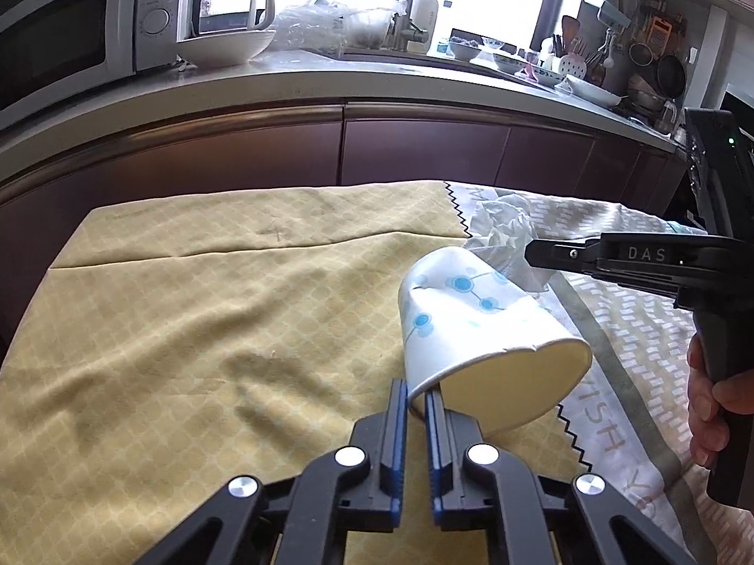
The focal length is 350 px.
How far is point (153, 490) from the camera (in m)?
0.101
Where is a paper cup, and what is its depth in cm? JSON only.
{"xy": [477, 335], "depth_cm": 12.3}
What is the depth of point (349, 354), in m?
0.178
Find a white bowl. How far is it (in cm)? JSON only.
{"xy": [225, 47], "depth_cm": 37.6}
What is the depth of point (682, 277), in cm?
11.9
